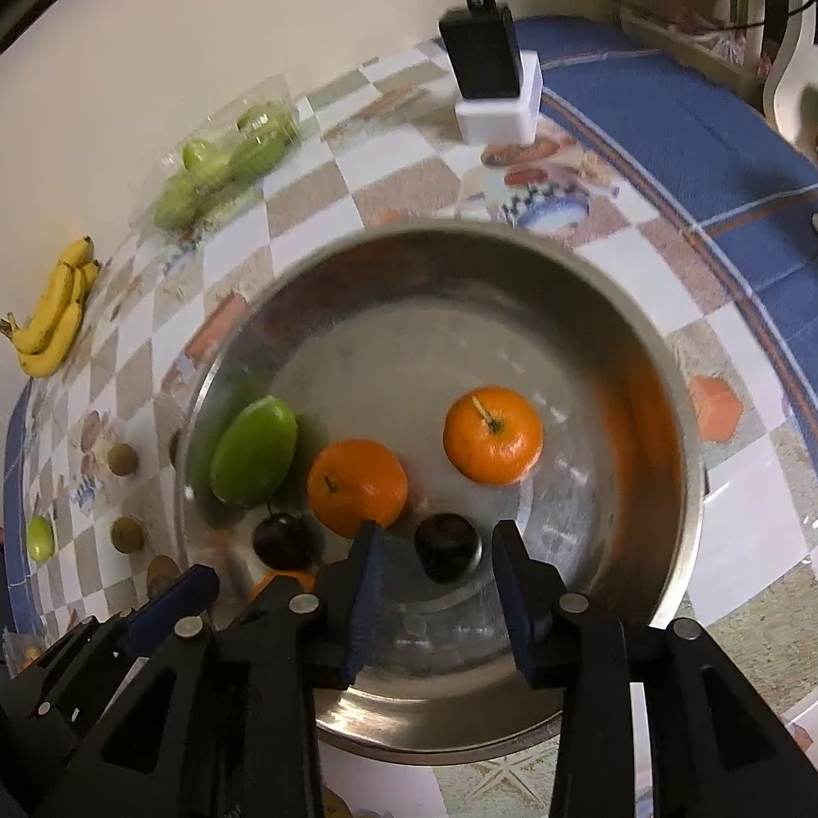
Tell me the width of the dark round fruit at x=448, y=543 in the real world.
about 24 millimetres
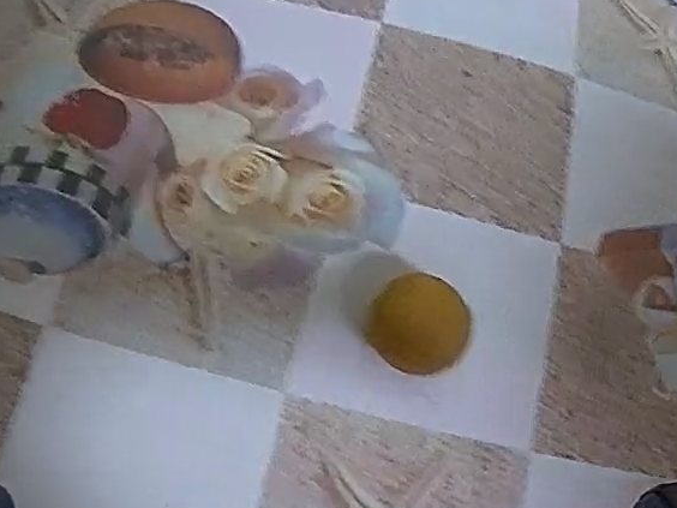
Tell me the width of the small brown-yellow fruit at x=420, y=318 in the real world.
about 25 millimetres
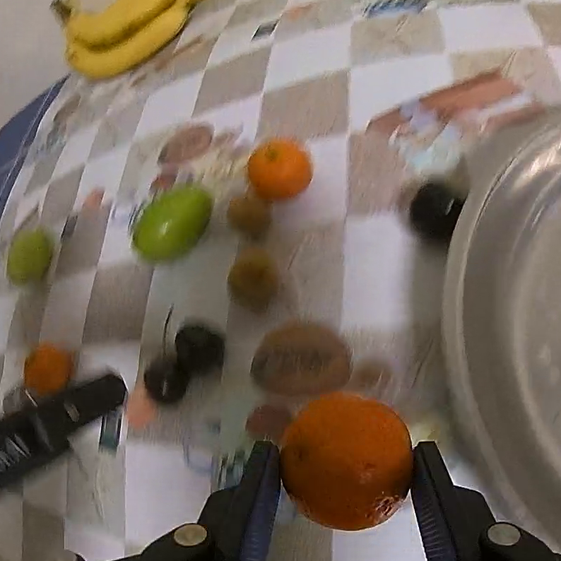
Tell me the width of the orange at x=344, y=451 in the real world.
about 35 millimetres
